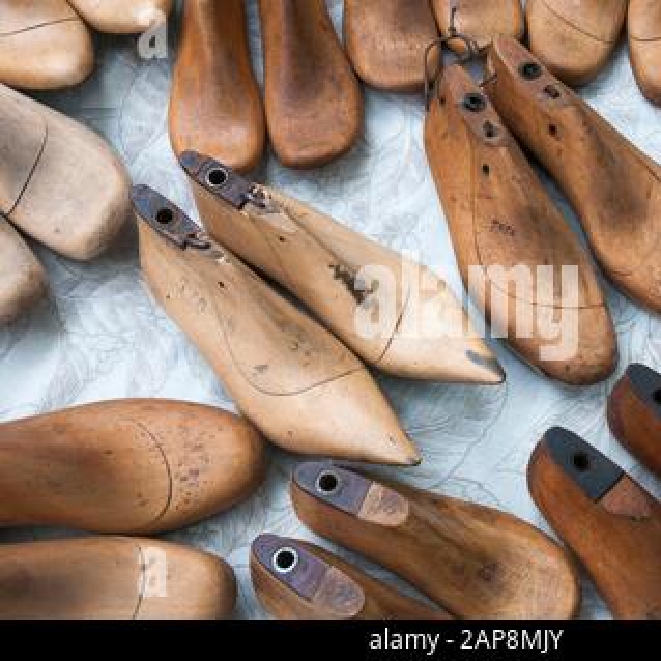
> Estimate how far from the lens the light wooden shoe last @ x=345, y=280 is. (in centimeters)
roughly 130.5 centimeters
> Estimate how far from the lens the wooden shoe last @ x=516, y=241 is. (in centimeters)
roughly 133.8 centimeters
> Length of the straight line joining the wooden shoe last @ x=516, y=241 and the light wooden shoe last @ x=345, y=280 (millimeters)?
roughly 125 millimeters
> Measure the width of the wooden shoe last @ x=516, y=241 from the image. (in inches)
roughly 3.0 inches
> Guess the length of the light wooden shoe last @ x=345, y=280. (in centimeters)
roughly 26.0 centimeters
